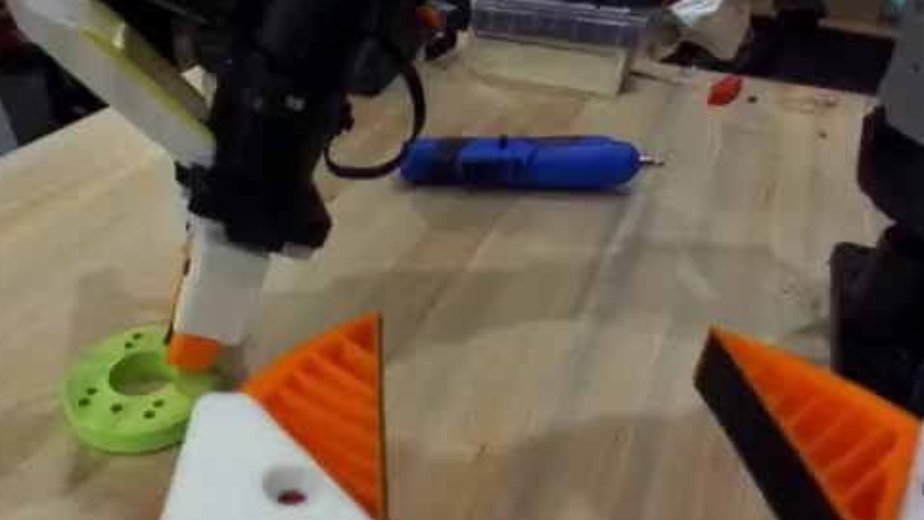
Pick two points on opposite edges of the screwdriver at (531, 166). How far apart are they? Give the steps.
Real size ≈ 4.4 cm
Endpoints: (531, 137), (531, 189)
Apparent size = 189 - 137 = 52 px
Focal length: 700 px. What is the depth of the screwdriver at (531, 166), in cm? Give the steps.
Distance from the camera = focal length * real size / apparent size = 700 * 4.4 / 52 = 59.2 cm
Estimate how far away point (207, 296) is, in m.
0.33
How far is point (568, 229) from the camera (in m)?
0.57
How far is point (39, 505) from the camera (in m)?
0.35
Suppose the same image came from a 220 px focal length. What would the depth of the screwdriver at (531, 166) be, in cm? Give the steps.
Distance from the camera = focal length * real size / apparent size = 220 * 4.4 / 52 = 18.6 cm
